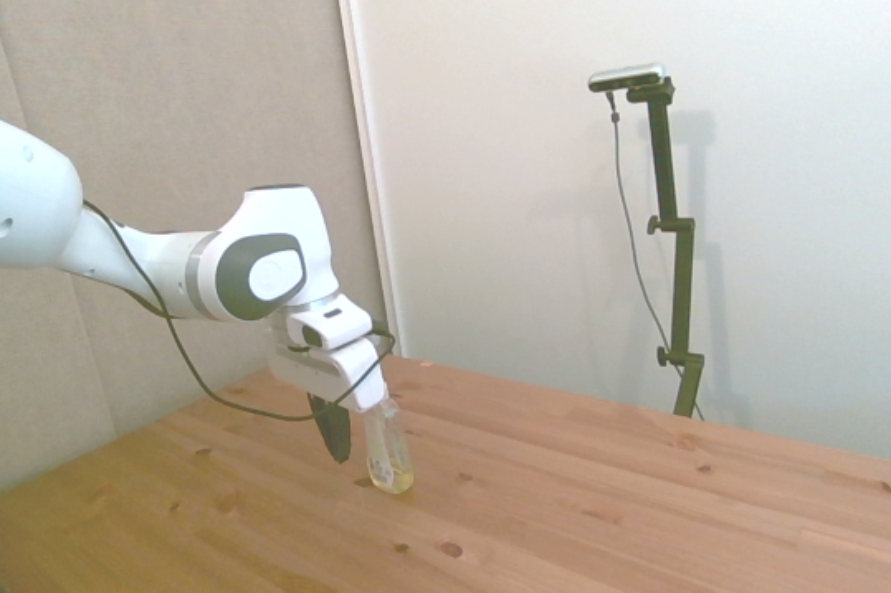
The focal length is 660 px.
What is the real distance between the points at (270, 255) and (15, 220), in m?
0.23
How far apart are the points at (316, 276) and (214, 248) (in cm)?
12.5
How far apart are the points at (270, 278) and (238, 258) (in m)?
0.04
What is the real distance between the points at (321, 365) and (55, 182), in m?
0.36
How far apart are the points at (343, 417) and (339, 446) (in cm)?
4.0
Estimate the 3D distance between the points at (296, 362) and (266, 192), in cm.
21.9
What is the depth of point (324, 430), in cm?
81.0
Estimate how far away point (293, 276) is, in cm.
67.6
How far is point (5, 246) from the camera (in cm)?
47.3
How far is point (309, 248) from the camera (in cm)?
71.4
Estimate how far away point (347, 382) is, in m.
0.70
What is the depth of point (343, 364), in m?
0.70
